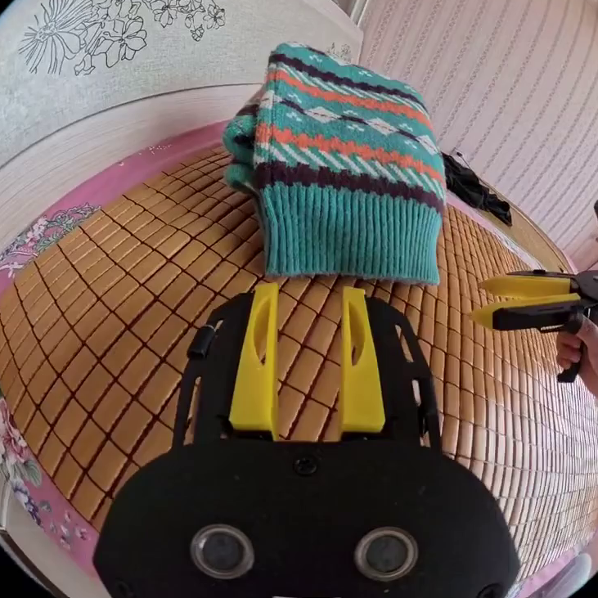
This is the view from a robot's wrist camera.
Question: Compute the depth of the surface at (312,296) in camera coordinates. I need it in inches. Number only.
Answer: 9.3

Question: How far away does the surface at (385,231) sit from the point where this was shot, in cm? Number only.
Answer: 21.7

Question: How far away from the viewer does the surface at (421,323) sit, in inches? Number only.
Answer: 10.0

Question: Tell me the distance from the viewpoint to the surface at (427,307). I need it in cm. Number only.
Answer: 27.0

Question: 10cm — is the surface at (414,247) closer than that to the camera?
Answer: Nope.

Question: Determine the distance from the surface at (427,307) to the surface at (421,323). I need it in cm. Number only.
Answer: 3.2

